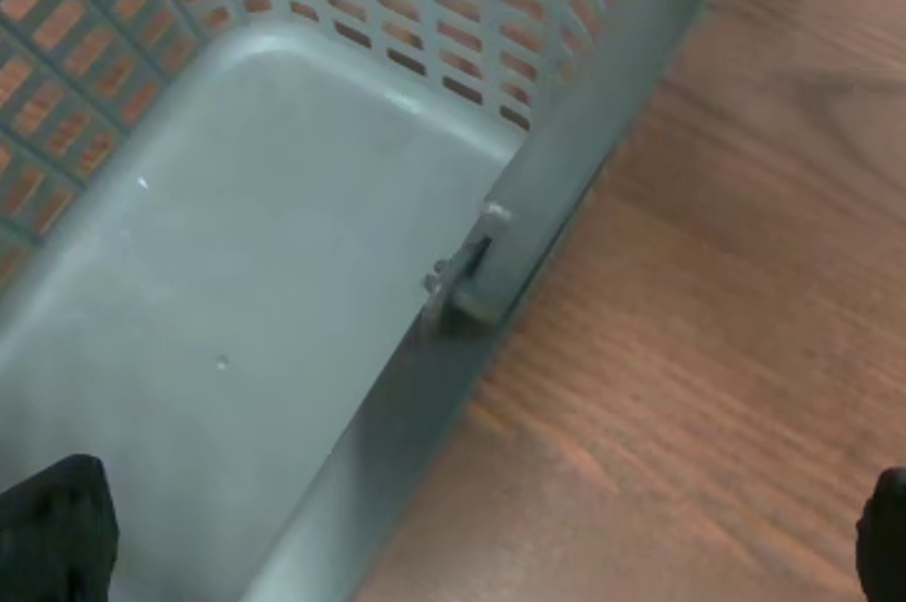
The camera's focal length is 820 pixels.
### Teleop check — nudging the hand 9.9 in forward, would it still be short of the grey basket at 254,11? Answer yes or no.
yes

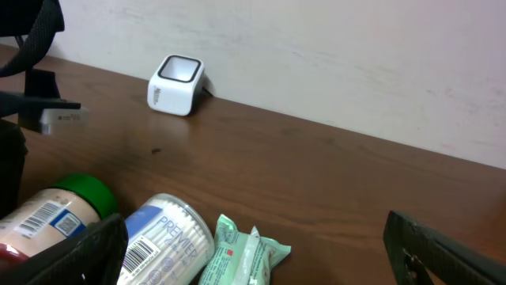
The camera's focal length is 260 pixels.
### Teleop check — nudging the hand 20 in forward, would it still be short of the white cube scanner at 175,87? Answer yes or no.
no

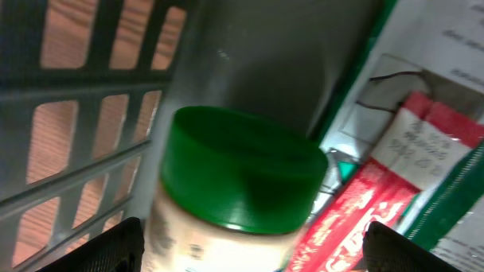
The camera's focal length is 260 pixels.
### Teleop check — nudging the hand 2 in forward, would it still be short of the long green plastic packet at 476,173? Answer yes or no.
no

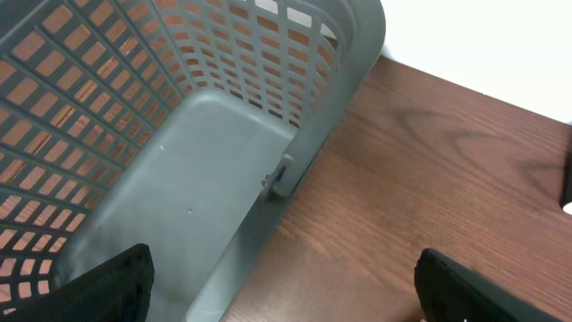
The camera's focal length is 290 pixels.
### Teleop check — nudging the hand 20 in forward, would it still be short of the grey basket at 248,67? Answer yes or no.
no

